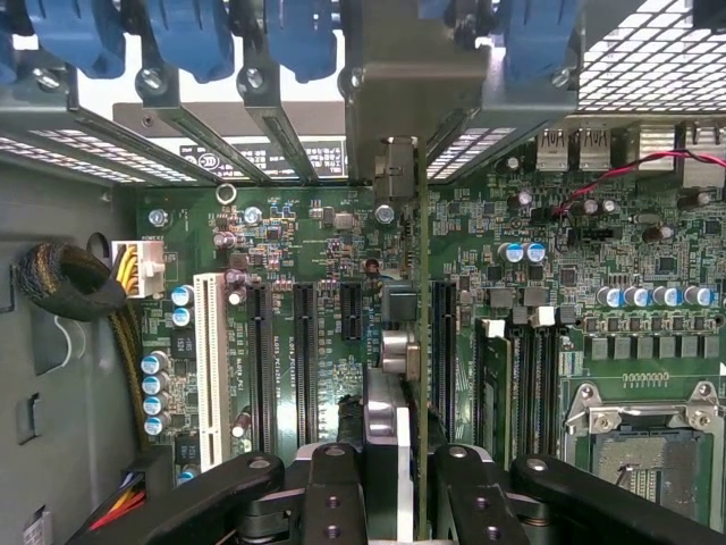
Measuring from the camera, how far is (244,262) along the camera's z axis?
197 mm

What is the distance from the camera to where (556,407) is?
0.204 metres

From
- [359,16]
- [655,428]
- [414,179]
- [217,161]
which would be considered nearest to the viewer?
[359,16]

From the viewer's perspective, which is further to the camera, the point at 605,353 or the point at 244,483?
the point at 605,353

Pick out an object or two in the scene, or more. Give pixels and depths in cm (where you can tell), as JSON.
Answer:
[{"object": "gpu", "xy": [407, 318]}, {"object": "motherboard", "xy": [545, 284], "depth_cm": 20.1}]

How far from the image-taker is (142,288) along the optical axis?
0.175 m

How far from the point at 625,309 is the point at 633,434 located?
2.28 inches

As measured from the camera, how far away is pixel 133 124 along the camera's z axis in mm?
106

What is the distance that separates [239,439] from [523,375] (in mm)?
131

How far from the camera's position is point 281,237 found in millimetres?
197

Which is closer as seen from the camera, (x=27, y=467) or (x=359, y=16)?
(x=359, y=16)

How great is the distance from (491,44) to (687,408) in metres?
0.200

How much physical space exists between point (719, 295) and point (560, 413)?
0.091m

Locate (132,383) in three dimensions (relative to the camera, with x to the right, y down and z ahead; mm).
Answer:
(-102, 47, 196)

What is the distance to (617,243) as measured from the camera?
0.659 feet

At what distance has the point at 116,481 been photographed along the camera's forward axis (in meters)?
0.187

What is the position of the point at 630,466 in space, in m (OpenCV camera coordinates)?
(0.125, 0.088, 0.205)

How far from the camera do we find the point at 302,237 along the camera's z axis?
198mm
